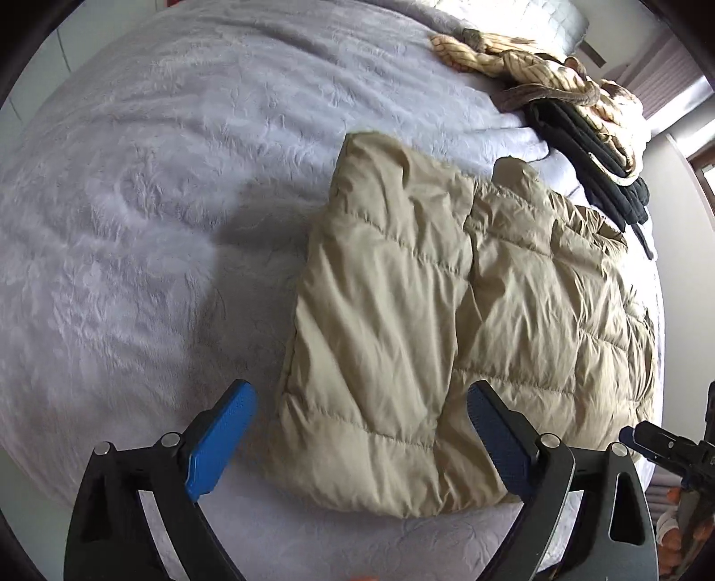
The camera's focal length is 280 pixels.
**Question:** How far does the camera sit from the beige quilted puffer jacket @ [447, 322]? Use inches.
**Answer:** 6.6 inches

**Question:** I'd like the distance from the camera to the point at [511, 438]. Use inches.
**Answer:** 2.7 inches

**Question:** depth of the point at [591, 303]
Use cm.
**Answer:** 18.1 centimeters

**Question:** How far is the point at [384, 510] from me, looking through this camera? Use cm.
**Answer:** 13.5 centimeters

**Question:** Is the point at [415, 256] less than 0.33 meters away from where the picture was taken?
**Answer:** yes

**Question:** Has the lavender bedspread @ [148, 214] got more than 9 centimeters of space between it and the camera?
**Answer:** yes

